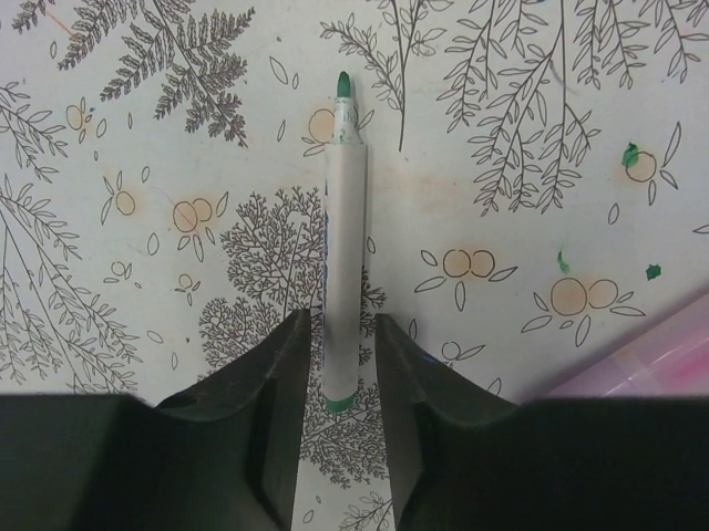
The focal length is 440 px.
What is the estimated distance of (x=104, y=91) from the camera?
0.147 metres

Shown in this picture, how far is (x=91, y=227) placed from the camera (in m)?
0.164

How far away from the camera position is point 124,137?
0.151 metres

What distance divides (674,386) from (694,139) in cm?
6.9

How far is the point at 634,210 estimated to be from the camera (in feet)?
0.415

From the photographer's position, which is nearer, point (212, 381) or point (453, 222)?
point (212, 381)

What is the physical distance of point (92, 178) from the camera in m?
0.158

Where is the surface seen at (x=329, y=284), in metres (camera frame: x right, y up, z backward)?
(-0.005, -0.005, -0.147)

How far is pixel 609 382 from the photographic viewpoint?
0.130 metres

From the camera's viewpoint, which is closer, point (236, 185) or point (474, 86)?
point (474, 86)

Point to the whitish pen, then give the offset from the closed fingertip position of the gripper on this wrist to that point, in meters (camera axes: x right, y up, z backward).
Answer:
(345,254), offset (0.001, 0.023, 0.007)

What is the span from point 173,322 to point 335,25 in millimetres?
120

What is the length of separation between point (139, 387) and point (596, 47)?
202mm

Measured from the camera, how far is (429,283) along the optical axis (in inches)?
5.70

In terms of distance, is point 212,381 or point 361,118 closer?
point 212,381

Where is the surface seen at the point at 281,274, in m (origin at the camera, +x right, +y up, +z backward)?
(-0.023, -0.002, -0.154)

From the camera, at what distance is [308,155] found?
140 millimetres

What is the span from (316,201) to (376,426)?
0.087m
